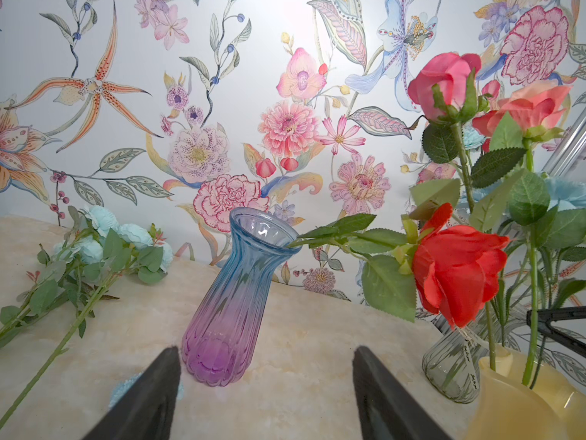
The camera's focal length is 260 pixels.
- In this picture, how far from the camera is pixel (201,35)? Tell me briefly.
- It's roughly 43.5 centimeters from the lens.
- how far pixel (222,403) from the blue spray near (116,234)
Tell me briefly.
- Roughly 28.9 centimeters.
- Pixel (486,86) from pixel (374,140), distance? Tell me briefly.
- About 28.0 centimeters.
- How long would a straight line from pixel (435,219) to pixel (219,297) be? Tell me briefly.
- Estimated: 25.4 centimeters.
- Pixel (0,138) is how far from pixel (201,35)? Tell me briefly.
- 39.2 centimeters or so.
- If you measured from the camera, would pixel (486,86) or the blue spray near (116,234) be closer? Tell me briefly.
- The blue spray near (116,234), it seems.
